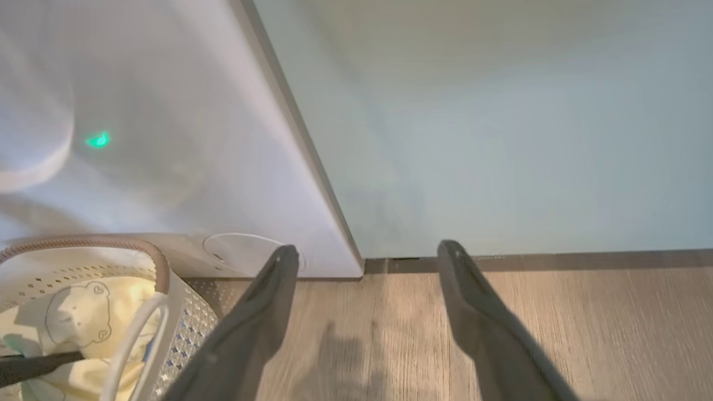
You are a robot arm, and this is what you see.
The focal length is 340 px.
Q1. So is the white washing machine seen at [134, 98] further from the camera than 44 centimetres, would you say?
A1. No.

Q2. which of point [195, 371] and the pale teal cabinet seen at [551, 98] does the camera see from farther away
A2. pale teal cabinet seen at [551, 98]

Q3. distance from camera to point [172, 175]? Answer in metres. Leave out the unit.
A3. 0.263

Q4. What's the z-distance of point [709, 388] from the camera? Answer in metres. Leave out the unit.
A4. 0.287

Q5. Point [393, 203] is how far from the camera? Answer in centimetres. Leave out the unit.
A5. 26.7

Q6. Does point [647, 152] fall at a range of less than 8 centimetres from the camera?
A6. No.

